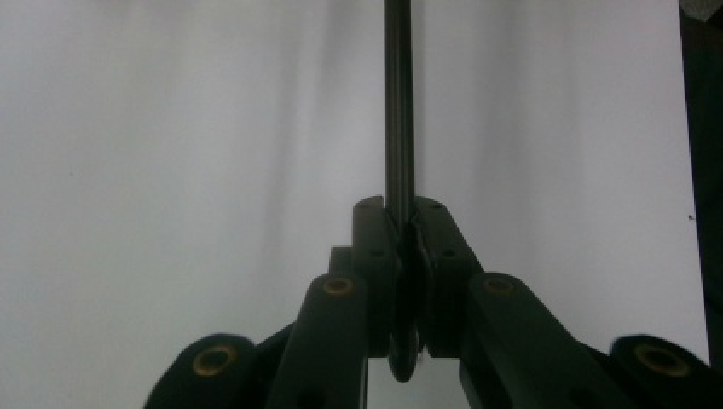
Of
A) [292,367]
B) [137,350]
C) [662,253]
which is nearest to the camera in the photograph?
[292,367]

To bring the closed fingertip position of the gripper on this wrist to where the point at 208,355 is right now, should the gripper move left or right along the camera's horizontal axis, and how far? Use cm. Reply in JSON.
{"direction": "left", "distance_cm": 3.4}

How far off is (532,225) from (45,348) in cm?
19.9

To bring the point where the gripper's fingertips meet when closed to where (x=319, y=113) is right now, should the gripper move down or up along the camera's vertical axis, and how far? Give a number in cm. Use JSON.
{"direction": "up", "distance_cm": 4.9}

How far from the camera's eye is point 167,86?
167mm

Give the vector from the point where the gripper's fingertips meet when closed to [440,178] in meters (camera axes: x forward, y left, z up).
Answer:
(0.049, -0.025, 0.019)

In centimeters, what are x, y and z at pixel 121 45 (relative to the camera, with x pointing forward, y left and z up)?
(17.1, 11.2, 7.5)

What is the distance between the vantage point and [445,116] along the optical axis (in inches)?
6.71

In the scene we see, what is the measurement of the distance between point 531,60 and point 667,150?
7.6 centimetres

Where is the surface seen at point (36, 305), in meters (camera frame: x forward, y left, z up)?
(0.141, 0.125, -0.039)

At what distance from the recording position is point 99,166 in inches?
6.15

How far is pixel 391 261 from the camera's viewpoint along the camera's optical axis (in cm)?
7.8

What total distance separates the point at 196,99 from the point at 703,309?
0.776 ft

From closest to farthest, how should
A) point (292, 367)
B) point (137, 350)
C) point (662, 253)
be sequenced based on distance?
point (292, 367) < point (137, 350) < point (662, 253)

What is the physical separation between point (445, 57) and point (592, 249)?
110 mm

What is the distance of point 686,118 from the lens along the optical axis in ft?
0.583

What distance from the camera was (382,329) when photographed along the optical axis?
7.6 centimetres

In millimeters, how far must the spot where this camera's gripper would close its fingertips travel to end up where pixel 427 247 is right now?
30

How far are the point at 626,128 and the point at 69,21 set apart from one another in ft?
0.880

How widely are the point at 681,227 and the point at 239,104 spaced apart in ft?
0.672

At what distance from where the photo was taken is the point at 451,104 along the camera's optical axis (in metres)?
0.172

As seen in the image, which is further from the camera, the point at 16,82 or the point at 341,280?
the point at 16,82

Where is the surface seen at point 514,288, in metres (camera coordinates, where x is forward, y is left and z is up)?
(0.071, -0.029, -0.016)

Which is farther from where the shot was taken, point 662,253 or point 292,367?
point 662,253

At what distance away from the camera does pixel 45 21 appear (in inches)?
6.77

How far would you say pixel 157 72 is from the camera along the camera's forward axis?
0.553ft

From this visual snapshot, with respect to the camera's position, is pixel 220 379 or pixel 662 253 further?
pixel 662 253
